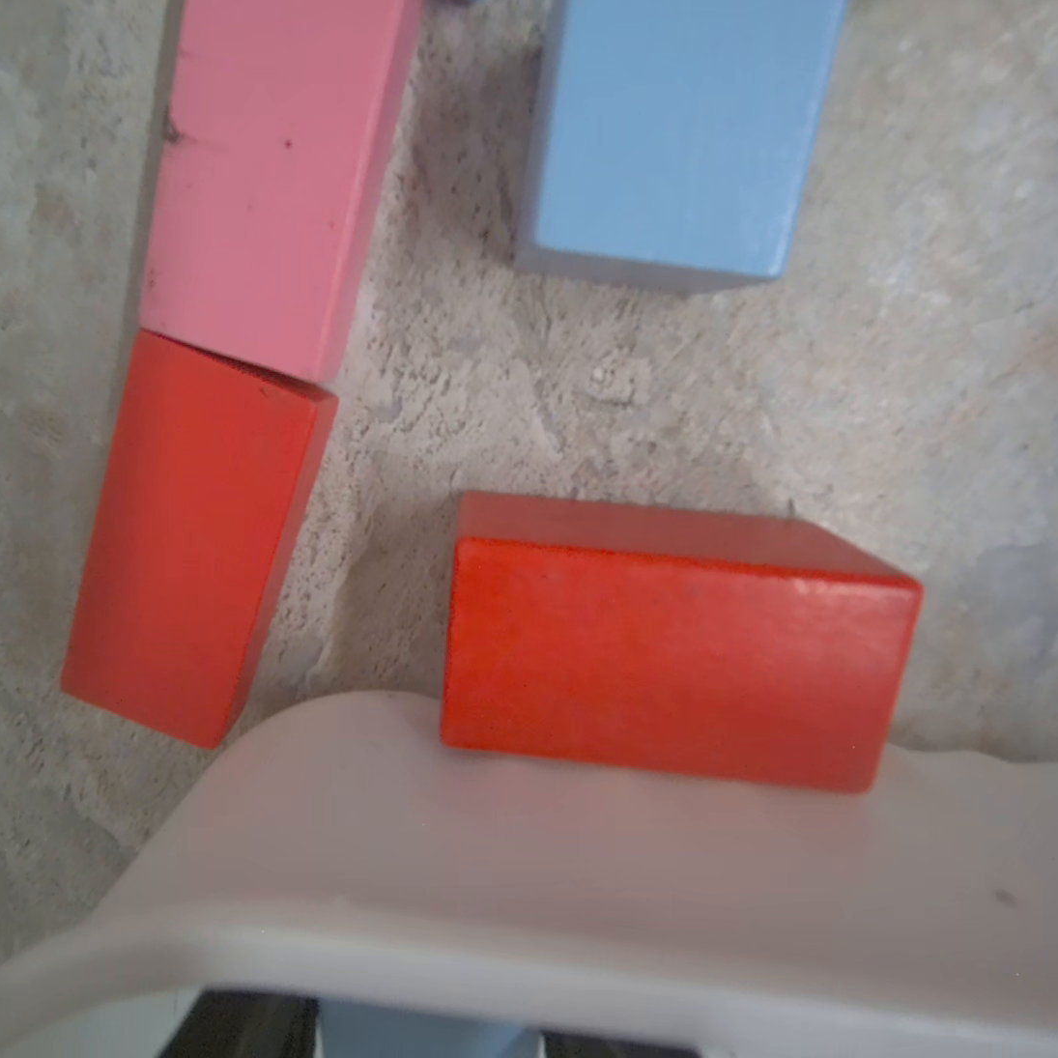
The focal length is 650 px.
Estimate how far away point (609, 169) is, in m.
0.072
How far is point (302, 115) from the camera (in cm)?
8.5
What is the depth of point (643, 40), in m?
0.069
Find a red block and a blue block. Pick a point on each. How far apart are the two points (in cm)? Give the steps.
Red block: at (670, 641), depth ≈ 8.2 cm
Blue block: at (696, 25), depth ≈ 6.9 cm
Difference across the image ≈ 6.4 cm
Depth difference = 8.2 − 6.9 = 1.3 cm
Total distance = √(difference across the image² + depth difference²) = √(6.4² + 1.3²) = 6.5 cm
